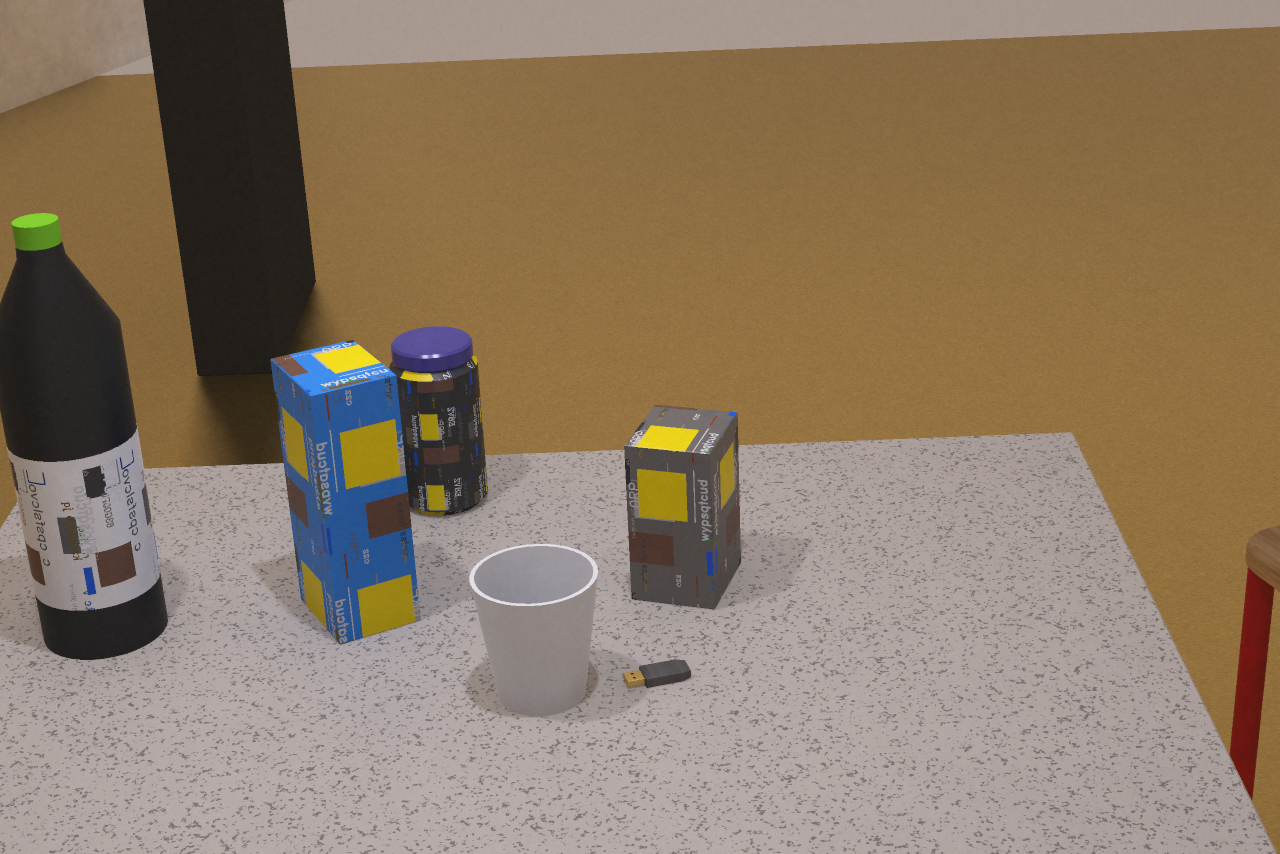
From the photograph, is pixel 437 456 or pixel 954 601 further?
pixel 437 456

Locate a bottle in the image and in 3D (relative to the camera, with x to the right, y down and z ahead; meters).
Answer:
(76, 455), at (-0.380, 0.019, 1.339)

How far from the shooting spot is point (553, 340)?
3823 millimetres

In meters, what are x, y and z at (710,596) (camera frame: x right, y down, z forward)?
(0.051, 0.122, 1.427)

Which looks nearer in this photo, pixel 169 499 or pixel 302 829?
pixel 302 829

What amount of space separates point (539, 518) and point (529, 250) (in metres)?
2.772

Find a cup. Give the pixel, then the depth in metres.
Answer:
[537, 634], 1.276 metres

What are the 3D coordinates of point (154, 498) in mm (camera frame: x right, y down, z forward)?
(-400, 59, 1636)

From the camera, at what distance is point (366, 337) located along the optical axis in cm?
387.8

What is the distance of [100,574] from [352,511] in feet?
0.593

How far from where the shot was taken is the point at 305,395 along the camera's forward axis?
1.337m

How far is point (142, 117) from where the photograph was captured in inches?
213.87

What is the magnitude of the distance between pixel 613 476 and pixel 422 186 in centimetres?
321.7

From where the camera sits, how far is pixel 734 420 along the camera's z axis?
143.5 cm

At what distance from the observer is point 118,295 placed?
163.47 inches

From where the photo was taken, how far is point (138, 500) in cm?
138.6

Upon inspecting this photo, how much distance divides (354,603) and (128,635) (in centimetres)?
16.2

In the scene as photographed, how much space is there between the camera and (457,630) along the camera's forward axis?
141.9 centimetres

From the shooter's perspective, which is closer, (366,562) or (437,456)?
(366,562)
